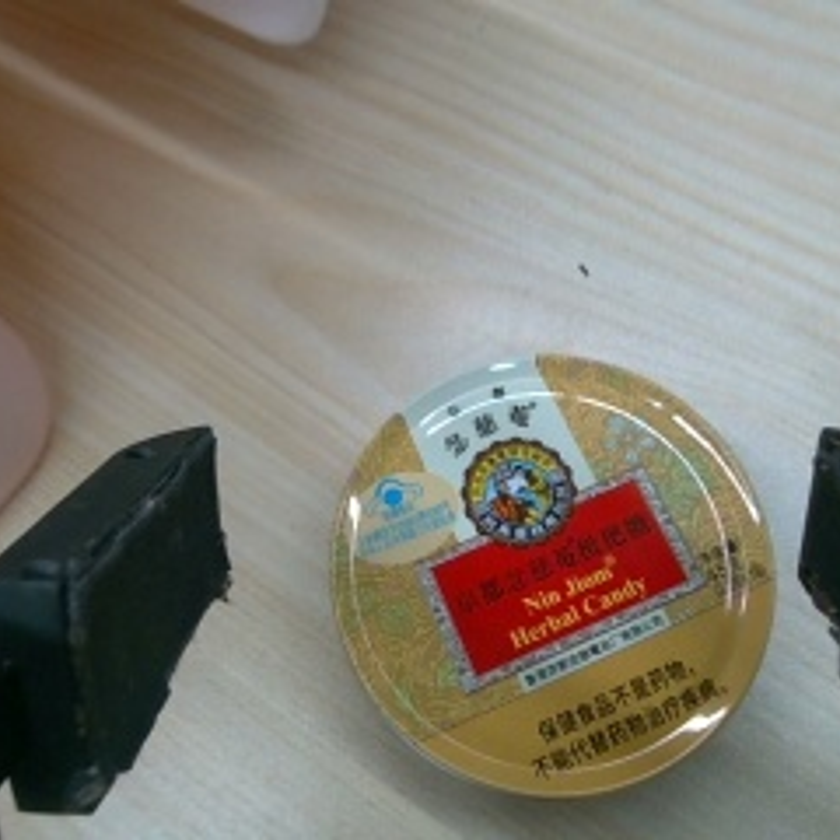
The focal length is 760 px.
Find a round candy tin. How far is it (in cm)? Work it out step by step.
Location: (554, 561)
Endpoints: (455, 380), (651, 771)
Span in pixels = √((651 - 455)² + (771 - 380)²) = 437 px
Real span ≈ 6.8 cm
Depth = focal length · real span / span in pixels = 760 · 6.8 / 437 = 11.8 cm
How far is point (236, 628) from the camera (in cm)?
14.3
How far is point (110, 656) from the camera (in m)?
0.07
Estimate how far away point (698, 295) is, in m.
0.16
